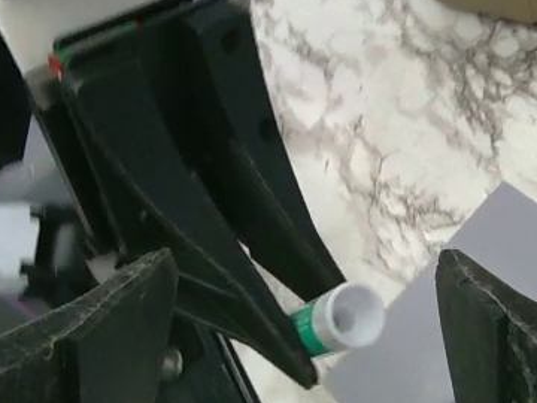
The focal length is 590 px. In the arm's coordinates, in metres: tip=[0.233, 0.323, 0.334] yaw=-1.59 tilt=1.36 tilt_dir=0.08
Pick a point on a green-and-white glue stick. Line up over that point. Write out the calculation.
Green-and-white glue stick: pixel (343, 320)
Spot straight below the gripper: (349, 294)
Error right in the picture ≈ -0.004 m
Error up in the picture ≈ -0.006 m
Picture right, in the arm's axes = (cos(yaw), sin(yaw)) = (cos(-1.59), sin(-1.59)) = (-0.019, -1.000)
Picture up, in the arm's axes = (-sin(yaw), cos(yaw)) = (1.000, -0.019)
Move = error right · picture right + error up · picture up = -0.004 · (-0.019, -1.000) + (-0.006) · (1.000, -0.019) = (-0.006, 0.004) m
New position = tip + move = (0.233, 0.323) + (-0.006, 0.004) = (0.227, 0.327) m
Distance to move = √((-0.006)² + 0.004²) = 0.007 m
Lined up before the move (within 0.02 m)? 0.007 < 0.02, so yes
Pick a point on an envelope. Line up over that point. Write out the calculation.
Envelope: pixel (393, 384)
Spot straight below the gripper: (349, 294)
Error right in the picture ≈ -0.081 m, after correcting for the viewing angle (in raw pixels, the point is right of the landing spot)
Error up in the picture ≈ 0.016 m, after correcting for the viewing angle (in raw pixels, the point is below the landing spot)
Picture right, in the arm's axes = (cos(yaw), sin(yaw)) = (cos(-1.59), sin(-1.59)) = (-0.019, -1.000)
Picture up, in the arm's axes = (-sin(yaw), cos(yaw)) = (1.000, -0.019)
Move = error right · picture right + error up · picture up = -0.081 · (-0.019, -1.000) + 0.016 · (1.000, -0.019) = (0.018, 0.081) m
New position = tip + move = (0.233, 0.323) + (0.018, 0.081) = (0.251, 0.404) m
Distance to move = √(0.018² + 0.081²) = 0.083 m
Lined up before the move (within 0.02 m)? 0.083 ≥ 0.02, so no
